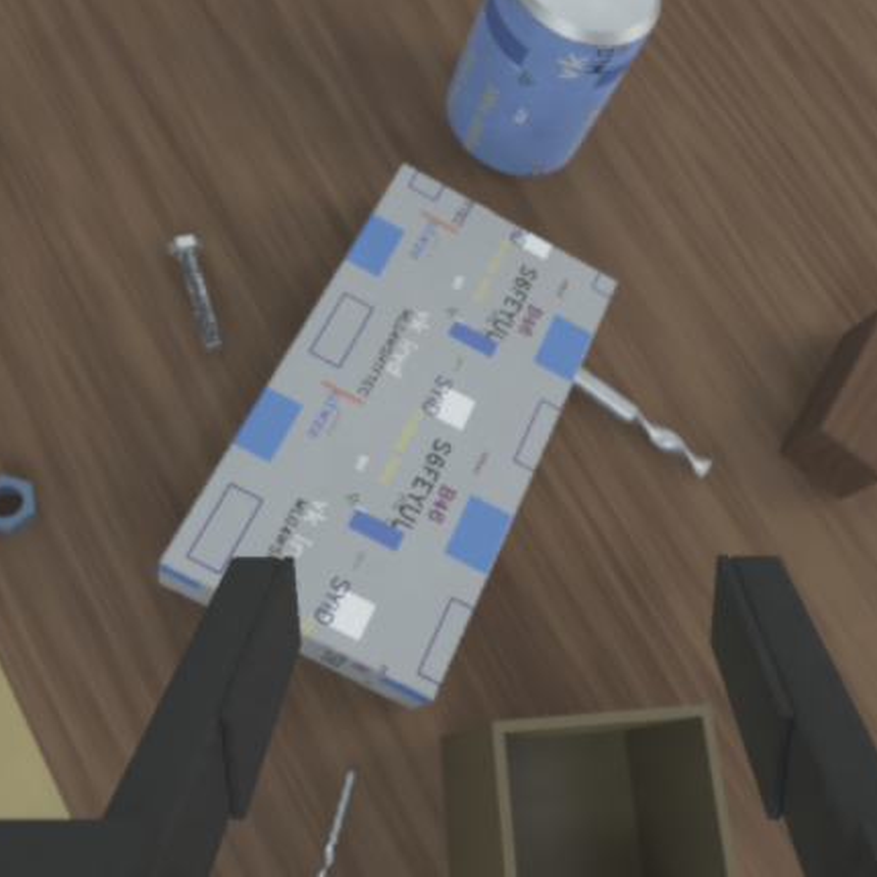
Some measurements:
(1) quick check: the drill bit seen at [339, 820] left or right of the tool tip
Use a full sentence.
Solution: Compared with the jaws, the drill bit seen at [339, 820] is off to the left.
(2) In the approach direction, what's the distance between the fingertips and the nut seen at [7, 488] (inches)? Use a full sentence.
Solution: The remaining forward travel before the fingers are even with the nut seen at [7, 488] is 7.9 in.
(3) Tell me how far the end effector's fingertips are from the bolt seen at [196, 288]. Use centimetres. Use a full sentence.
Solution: The gap from the gripper tips to the bolt seen at [196, 288] is around 30.9 cm.
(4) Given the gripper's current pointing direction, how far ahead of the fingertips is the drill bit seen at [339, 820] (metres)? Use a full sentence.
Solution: The forward distance from the fingertips along the tool axis to the drill bit seen at [339, 820] is 0.152 m.
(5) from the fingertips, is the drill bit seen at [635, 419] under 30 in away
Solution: Yes
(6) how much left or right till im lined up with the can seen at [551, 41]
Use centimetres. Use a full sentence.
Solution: For the fingers to line up with the can seen at [551, 41], the hand should shift 2.0 cm to the right.
